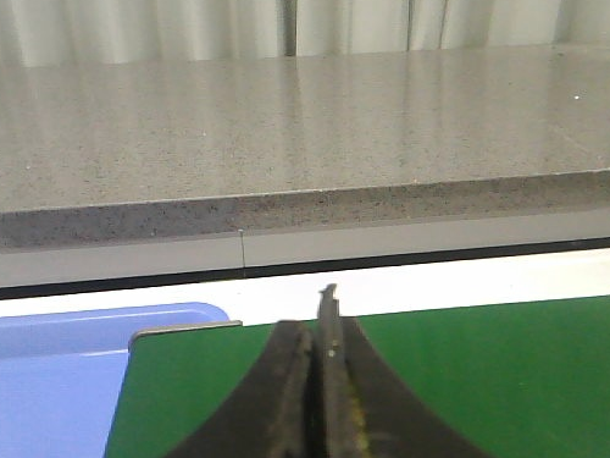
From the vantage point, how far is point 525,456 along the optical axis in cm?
32.6

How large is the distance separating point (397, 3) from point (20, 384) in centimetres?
97.0

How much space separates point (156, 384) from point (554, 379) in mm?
252

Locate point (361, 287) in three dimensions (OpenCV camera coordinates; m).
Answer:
(0.058, 0.060, 0.613)

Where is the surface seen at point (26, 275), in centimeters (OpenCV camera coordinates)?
(-27.6, 4.6, 60.1)

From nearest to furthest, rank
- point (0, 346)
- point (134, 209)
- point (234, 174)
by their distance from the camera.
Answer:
point (0, 346)
point (134, 209)
point (234, 174)

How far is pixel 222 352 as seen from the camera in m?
0.41

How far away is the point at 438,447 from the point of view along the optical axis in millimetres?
71

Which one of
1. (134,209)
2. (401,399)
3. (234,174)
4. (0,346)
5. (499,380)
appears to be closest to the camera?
(401,399)

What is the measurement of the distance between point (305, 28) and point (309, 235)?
699mm

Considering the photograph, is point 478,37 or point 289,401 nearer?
point 289,401

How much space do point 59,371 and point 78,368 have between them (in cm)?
1.5

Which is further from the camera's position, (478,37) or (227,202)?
(478,37)

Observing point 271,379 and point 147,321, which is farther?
point 147,321

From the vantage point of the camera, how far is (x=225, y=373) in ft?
1.29

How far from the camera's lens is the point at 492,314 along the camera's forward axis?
440 millimetres

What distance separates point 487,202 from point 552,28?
78.8 cm

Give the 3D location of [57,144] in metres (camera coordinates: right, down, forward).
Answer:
(-0.299, -0.102, 0.733)

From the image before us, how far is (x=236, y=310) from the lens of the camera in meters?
0.58

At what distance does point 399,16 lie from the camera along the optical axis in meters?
1.18

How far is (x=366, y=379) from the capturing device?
0.291ft

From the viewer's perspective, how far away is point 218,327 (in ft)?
1.43

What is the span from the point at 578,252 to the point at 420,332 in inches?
12.54
